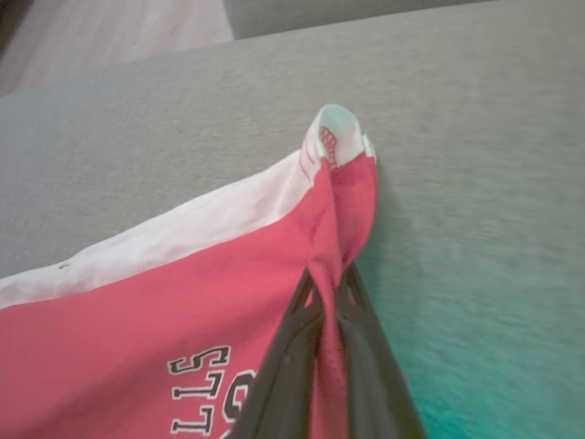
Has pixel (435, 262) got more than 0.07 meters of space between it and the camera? yes
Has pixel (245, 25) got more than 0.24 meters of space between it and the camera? yes
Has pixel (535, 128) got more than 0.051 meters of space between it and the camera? yes
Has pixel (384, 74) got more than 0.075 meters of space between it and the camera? yes
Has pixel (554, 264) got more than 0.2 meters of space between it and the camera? no
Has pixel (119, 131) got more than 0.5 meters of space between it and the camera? no
